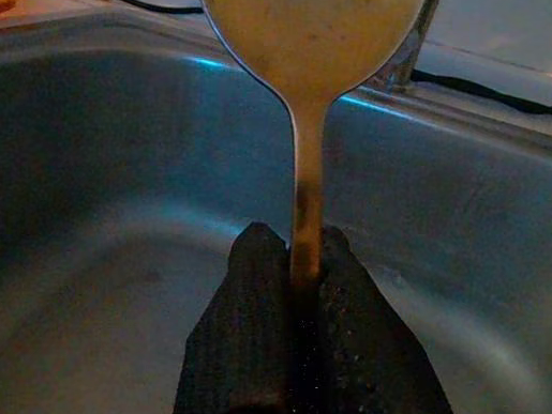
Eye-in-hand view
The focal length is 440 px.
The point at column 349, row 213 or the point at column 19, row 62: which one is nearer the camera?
the point at column 19, row 62

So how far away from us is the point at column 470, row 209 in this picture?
31.7 cm

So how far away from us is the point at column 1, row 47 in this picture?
25.8 cm

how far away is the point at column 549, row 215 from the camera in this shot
29.7 cm

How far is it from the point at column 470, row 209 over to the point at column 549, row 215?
5.0 cm

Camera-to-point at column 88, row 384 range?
26.2 cm

